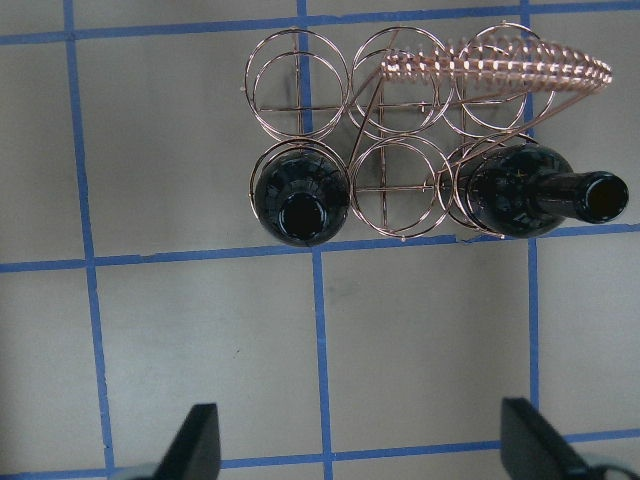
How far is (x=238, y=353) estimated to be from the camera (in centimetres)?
51.3

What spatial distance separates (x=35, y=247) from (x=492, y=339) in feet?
1.681

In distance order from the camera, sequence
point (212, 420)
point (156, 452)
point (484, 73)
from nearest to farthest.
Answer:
1. point (212, 420)
2. point (484, 73)
3. point (156, 452)

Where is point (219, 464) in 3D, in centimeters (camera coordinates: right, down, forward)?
(-3.4, 7.2, 14.7)

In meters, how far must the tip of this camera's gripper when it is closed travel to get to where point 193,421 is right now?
0.057

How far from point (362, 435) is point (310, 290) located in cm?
17.7

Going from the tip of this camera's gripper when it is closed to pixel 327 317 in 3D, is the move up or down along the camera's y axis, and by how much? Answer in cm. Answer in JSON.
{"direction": "down", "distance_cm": 2.9}

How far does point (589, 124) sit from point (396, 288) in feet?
0.905

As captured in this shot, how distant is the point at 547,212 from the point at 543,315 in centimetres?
25.7

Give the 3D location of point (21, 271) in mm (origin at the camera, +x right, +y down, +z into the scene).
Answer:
(-331, 37, 500)

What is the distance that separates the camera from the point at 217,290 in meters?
0.507

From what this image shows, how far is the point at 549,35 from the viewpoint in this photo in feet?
1.619

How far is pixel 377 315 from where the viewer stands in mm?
514

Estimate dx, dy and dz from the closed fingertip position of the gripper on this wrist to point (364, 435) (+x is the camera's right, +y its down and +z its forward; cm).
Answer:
(3.3, 16.5, 36.5)

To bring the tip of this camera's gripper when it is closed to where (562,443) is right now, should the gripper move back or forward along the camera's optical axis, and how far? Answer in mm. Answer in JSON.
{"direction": "back", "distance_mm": 44}

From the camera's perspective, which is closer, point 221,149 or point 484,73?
point 484,73

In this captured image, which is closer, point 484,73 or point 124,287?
point 484,73

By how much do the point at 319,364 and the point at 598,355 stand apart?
31.8cm

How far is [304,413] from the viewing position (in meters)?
0.521

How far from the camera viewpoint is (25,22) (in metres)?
0.477

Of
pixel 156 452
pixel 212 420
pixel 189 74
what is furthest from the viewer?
pixel 156 452

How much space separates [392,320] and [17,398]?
42.7 cm

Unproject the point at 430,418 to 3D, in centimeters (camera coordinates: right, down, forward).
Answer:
(11.9, 20.6, 52.5)

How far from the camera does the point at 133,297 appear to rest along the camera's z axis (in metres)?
0.505

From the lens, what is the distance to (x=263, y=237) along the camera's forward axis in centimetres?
50.3

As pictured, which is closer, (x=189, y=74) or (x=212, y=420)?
(x=212, y=420)

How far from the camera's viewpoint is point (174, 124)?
491mm
